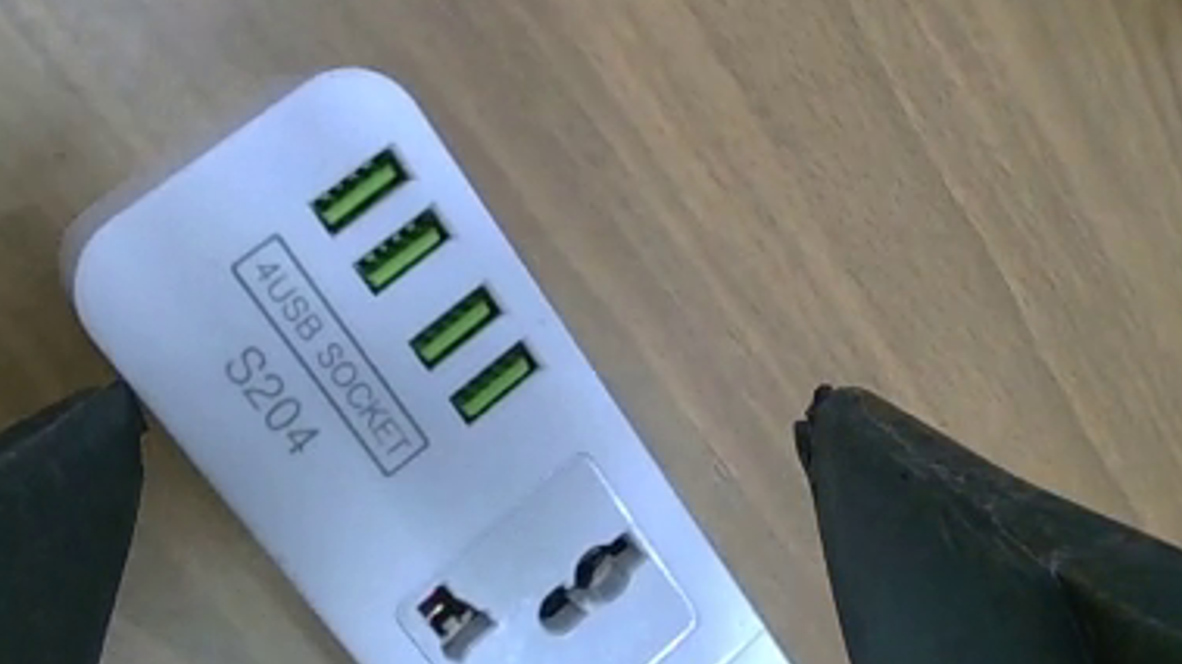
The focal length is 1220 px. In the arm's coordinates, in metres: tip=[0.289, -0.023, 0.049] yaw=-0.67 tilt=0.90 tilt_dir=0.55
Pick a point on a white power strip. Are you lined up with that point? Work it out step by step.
White power strip: at (310, 297)
Where the gripper would land, going straight down: (445, 403)
Gap right in the picture: about -0.018 m
Gap up in the picture: about 0.014 m
Picture right, in the arm's axes = (cos(yaw), sin(yaw)) = (cos(-0.67), sin(-0.67)) = (0.784, -0.621)
Picture up, in the arm's axes = (-sin(yaw), cos(yaw)) = (0.621, 0.784)
Move = gap right * picture right + gap up * picture up = -0.018 * (0.784, -0.621) + 0.014 * (0.621, 0.784) = (-0.005, 0.022) m
New position = tip + move = (0.289, -0.023) + (-0.005, 0.022) = (0.284, -0.001) m
Distance to move = sqrt((-0.005)^2 + 0.022^2) = 0.023 m
Lined up (within 0.02 m)? 0.023 >= 0.02, so no
